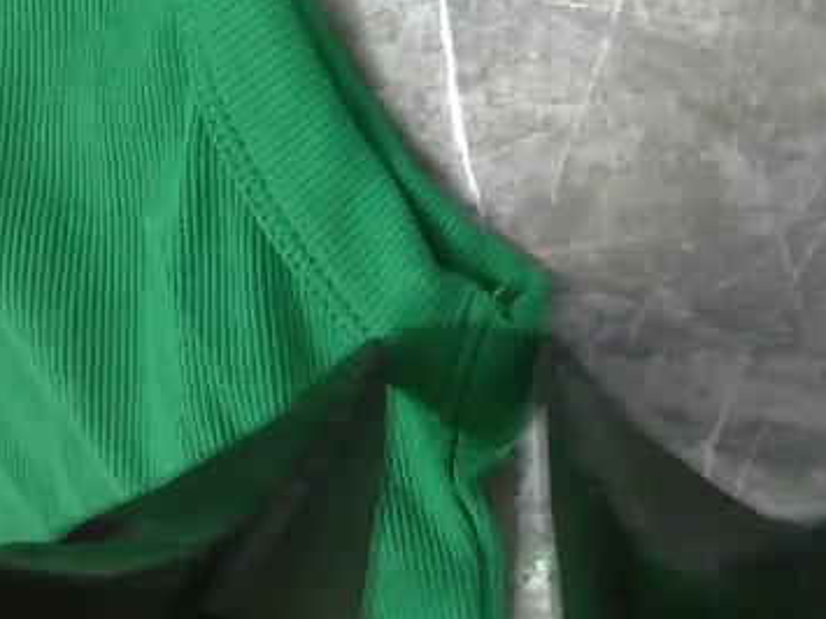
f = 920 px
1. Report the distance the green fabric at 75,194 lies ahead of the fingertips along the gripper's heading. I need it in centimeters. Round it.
3
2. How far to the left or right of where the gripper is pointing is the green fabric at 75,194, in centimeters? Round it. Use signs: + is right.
-7
